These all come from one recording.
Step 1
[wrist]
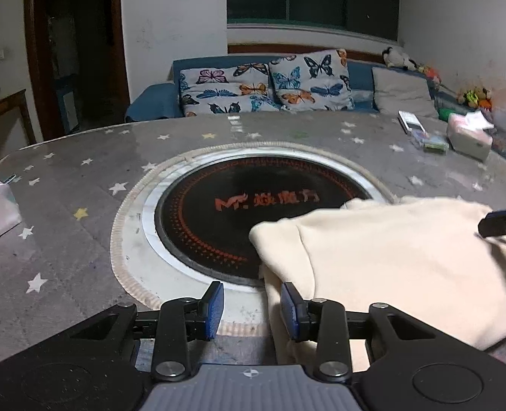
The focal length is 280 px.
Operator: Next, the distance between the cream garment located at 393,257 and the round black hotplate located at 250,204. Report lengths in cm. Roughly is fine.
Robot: 16 centimeters
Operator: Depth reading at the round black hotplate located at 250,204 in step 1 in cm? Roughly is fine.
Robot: 30 centimeters
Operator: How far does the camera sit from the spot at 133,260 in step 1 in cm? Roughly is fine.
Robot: 22 centimeters
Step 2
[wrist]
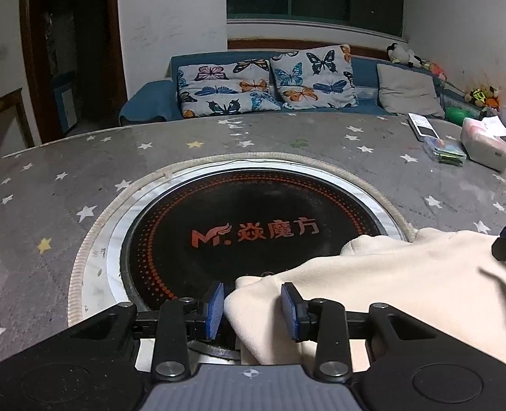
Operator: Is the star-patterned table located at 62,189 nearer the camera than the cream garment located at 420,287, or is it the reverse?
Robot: The cream garment
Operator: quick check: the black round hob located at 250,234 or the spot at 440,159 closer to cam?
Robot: The black round hob located at 250,234
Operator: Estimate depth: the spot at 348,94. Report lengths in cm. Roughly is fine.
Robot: 184 centimeters
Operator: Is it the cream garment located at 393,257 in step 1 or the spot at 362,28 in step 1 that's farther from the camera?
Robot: The spot at 362,28 in step 1
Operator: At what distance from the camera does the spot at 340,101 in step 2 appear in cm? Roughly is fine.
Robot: 182 centimeters
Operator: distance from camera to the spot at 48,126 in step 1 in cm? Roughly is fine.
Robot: 188 centimeters
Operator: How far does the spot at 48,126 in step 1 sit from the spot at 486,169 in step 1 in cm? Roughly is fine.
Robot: 273 centimeters
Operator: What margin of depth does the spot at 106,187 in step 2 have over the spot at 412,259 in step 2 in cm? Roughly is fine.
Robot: 13 centimeters
